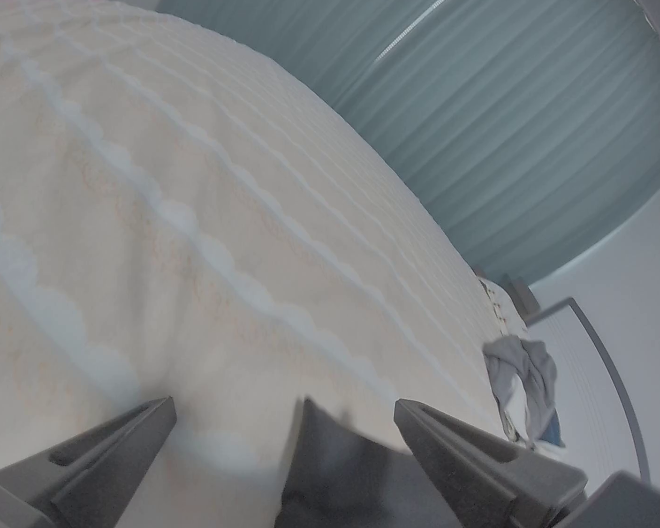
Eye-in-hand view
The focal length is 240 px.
Operator: What distance separates pixel (x=102, y=286) from the camera in centimetres? Format: JSON
Robot: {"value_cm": 7}
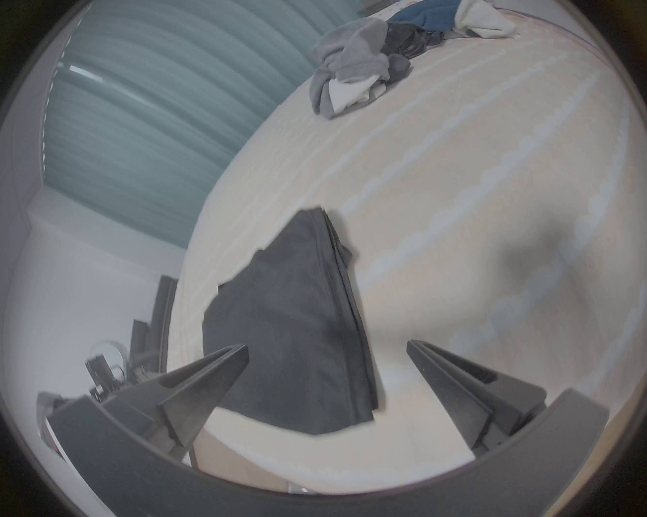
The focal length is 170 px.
Operator: What distance separates pixel (x=325, y=239) from the camera in centimetres? Format: JSON
Robot: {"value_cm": 16}
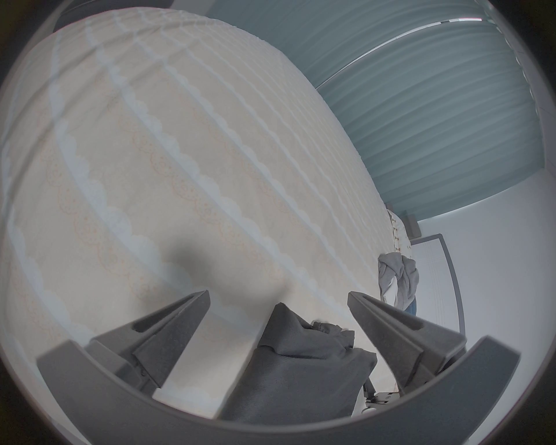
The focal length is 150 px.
Operator: What distance separates pixel (x=383, y=138) from the camera in centimetres? Format: JSON
Robot: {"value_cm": 104}
